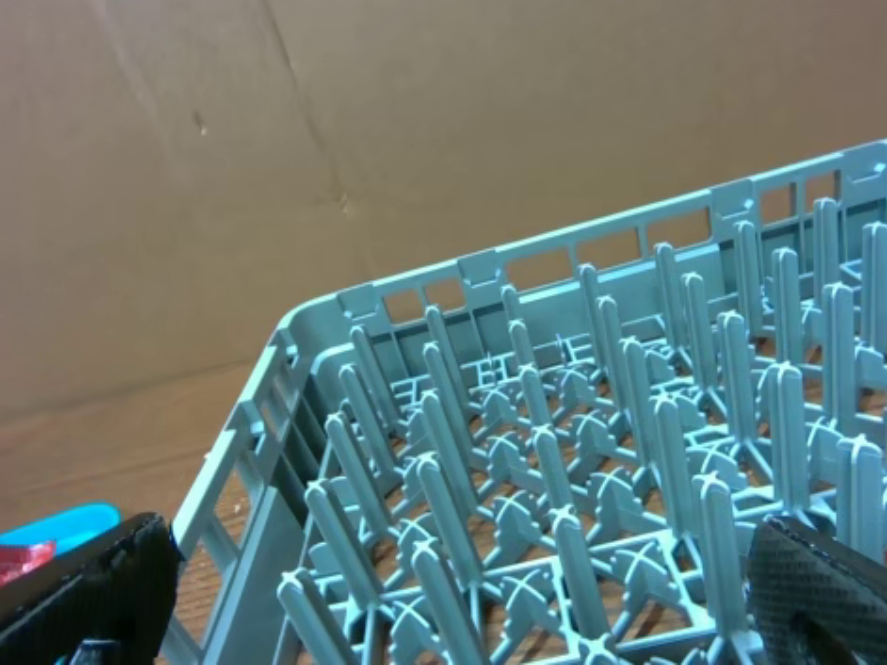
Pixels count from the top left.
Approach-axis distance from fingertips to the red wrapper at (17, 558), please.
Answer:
0.224 meters from the fingertips.
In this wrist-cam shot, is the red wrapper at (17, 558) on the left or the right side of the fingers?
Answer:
Going by the photo, left.
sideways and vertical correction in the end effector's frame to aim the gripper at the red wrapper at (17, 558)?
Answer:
It's 0.294 meters left and 0.235 meters down in the gripper's frame.
